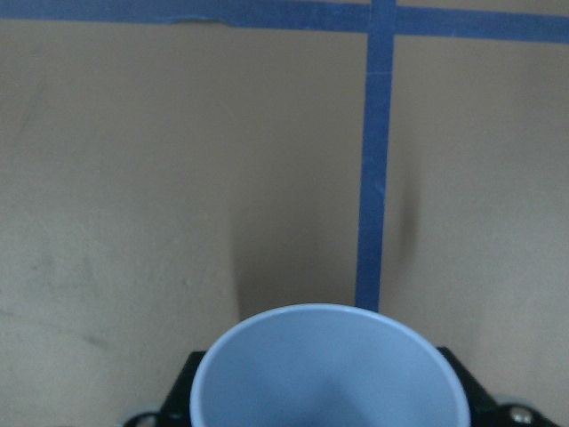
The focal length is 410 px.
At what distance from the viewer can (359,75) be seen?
152 millimetres

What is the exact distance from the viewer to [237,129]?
15.2 cm

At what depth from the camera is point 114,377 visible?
0.167m

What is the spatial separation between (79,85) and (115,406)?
126 mm

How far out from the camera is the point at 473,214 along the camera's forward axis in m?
0.165

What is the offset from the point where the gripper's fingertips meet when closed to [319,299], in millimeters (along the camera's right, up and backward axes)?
(1, 24, -6)

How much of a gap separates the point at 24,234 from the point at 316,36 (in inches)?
5.11

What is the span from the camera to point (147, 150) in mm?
151

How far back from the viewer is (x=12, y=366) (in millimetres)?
163

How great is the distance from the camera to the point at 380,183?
16.0 cm

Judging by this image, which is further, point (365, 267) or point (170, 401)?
point (365, 267)

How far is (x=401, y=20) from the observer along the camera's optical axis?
149 millimetres

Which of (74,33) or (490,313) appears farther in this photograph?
(490,313)

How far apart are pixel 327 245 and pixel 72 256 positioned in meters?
0.098

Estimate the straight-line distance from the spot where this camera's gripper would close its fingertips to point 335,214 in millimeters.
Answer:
58

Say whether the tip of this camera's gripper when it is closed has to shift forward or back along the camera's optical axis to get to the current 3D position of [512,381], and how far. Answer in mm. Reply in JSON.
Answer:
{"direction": "forward", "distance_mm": 20}

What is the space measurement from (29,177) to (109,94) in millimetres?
42

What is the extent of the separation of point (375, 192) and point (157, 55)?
9.4cm

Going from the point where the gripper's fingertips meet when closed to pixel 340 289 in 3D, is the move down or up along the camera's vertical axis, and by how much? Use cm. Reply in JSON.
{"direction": "up", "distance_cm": 2.8}

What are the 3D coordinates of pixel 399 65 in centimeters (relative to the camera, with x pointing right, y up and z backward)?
(4.2, 5.5, -15.2)

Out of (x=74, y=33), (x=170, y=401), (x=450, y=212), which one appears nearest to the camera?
(x=170, y=401)

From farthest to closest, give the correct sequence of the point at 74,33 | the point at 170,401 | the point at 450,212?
the point at 450,212, the point at 74,33, the point at 170,401

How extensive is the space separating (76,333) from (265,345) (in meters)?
0.077

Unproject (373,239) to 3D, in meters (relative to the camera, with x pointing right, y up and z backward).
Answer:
(0.035, -0.010, -0.164)

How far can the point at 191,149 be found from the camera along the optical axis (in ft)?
0.500

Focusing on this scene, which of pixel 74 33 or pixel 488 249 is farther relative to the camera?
pixel 488 249

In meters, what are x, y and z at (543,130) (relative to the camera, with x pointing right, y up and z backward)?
(0.101, 0.033, -0.161)
